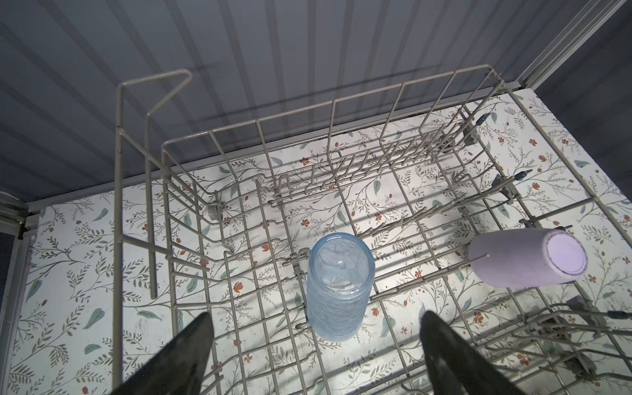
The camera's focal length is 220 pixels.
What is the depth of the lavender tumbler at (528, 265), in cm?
26.2
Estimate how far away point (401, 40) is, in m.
0.387
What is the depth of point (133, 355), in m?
0.328
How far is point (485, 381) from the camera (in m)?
0.061
